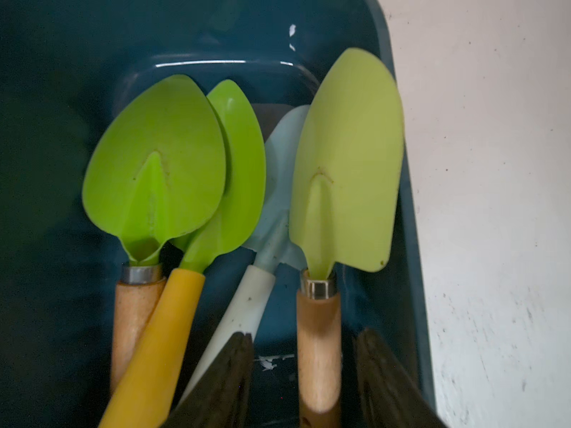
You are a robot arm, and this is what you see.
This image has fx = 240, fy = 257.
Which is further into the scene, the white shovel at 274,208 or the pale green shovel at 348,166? the white shovel
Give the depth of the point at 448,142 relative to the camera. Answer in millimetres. 175 mm
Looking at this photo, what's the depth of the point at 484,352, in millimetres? 159 mm
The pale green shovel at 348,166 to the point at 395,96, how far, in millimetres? 32 mm
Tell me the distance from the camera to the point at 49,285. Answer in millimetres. 111 mm
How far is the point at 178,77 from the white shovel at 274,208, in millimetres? 90 mm
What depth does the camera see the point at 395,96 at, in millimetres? 97 mm
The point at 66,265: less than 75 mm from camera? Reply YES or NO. NO
